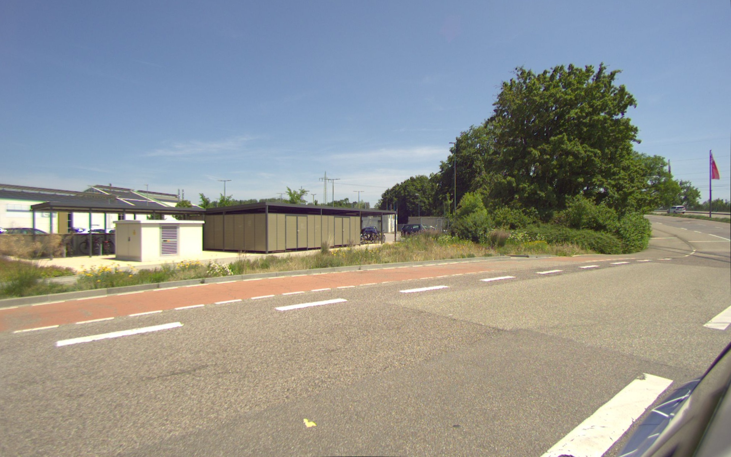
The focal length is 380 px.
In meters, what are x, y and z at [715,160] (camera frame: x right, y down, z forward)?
(59.28, -10.21, 63.04)

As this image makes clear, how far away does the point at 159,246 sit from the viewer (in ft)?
57.0

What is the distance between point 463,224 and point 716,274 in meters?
15.1

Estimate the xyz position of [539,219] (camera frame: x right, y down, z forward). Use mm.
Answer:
(12081, -287, 25574)

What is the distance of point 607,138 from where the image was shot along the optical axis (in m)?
31.5

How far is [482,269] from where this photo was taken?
12645 millimetres

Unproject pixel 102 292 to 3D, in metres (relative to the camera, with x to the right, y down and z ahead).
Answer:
(-5.58, 1.42, 8.16)

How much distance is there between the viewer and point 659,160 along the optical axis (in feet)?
134

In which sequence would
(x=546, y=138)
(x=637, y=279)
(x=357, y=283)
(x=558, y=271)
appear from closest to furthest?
(x=357, y=283), (x=637, y=279), (x=558, y=271), (x=546, y=138)

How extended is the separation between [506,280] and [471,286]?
1439 millimetres

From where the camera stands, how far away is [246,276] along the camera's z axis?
33.4 ft

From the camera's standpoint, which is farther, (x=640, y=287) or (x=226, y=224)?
(x=226, y=224)

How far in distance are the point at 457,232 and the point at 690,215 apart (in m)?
70.7

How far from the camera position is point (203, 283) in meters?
9.19

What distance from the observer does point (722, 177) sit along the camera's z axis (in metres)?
62.6

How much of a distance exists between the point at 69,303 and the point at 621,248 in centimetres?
2776

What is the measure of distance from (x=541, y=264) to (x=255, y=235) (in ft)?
49.3

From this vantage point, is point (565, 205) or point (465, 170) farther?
point (465, 170)

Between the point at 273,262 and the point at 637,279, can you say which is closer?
the point at 637,279

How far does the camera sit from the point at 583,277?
10.9 metres

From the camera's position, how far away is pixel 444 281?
9779 millimetres

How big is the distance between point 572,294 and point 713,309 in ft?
7.51

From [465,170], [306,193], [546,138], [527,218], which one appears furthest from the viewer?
[465,170]
